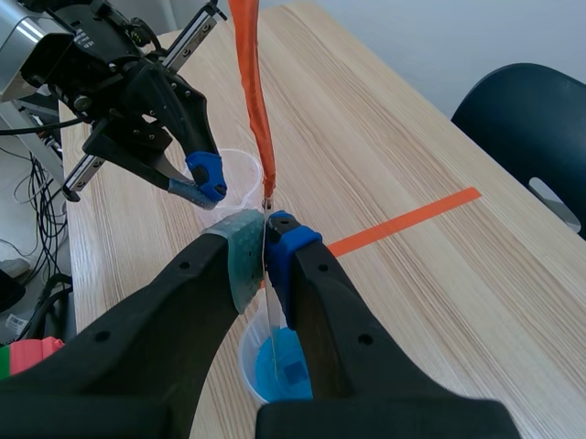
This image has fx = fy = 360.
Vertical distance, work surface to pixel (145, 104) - 10 in
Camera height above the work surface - 16 in
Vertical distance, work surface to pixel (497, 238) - 0 in
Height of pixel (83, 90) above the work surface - 10 in
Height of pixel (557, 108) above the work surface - 2 in
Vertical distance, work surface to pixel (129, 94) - 10 in
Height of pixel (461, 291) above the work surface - 0 in
